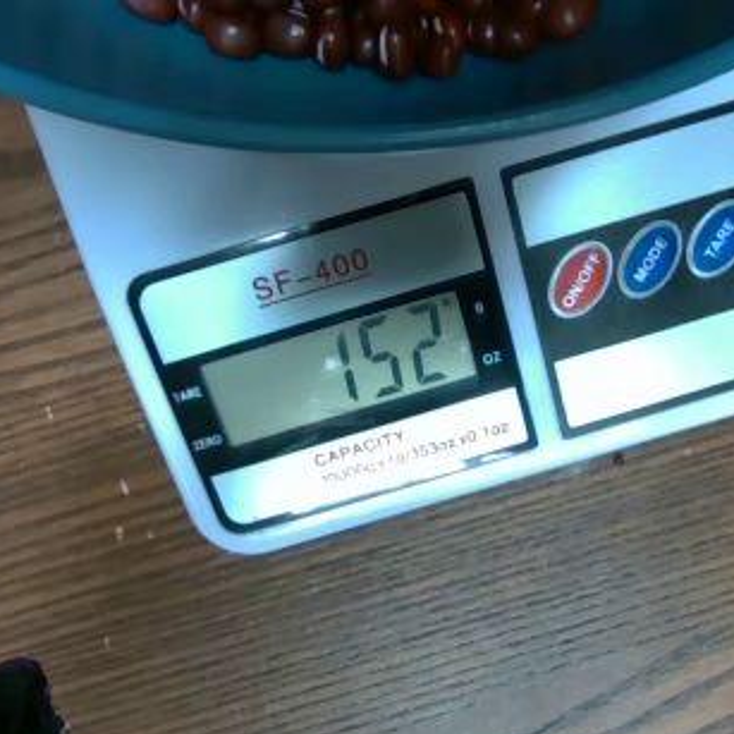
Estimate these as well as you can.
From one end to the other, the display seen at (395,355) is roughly 5 cm.
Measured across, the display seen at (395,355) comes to 2 cm.
